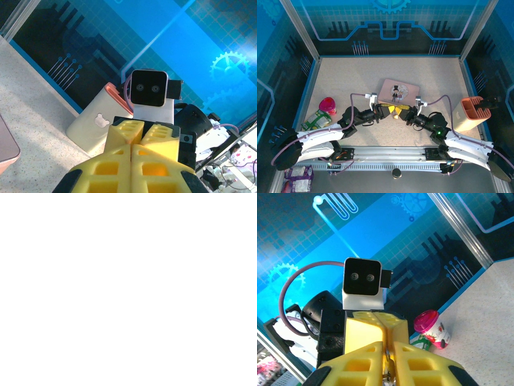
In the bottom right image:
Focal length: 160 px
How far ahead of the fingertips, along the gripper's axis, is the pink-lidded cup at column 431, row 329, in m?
0.316 m from the fingertips.
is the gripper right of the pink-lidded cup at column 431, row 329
Nope.
